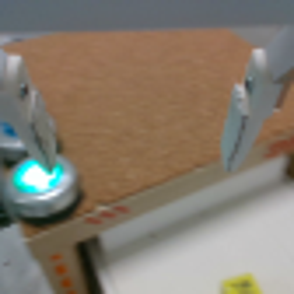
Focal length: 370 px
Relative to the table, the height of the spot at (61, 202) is 2.4 centimetres.
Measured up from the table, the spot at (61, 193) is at 3.2 centimetres.
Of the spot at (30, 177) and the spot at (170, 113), the spot at (30, 177) is higher.
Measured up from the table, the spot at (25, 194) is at 3.6 centimetres.
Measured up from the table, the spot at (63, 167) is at 3.6 centimetres.
